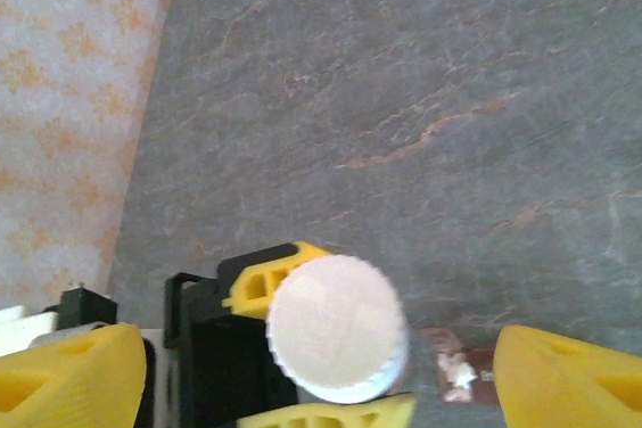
Which way does the strip @ (451,369) need to move, left or right, to be horizontally centred in the photo? Left.
Is the cap @ (337,329) to the left or right of the strip @ (451,369) in the image? Left.
quick depth q: does the cap @ (337,329) need to go farther from the cam or closer to the cam to get to the strip @ (451,369)? Farther.
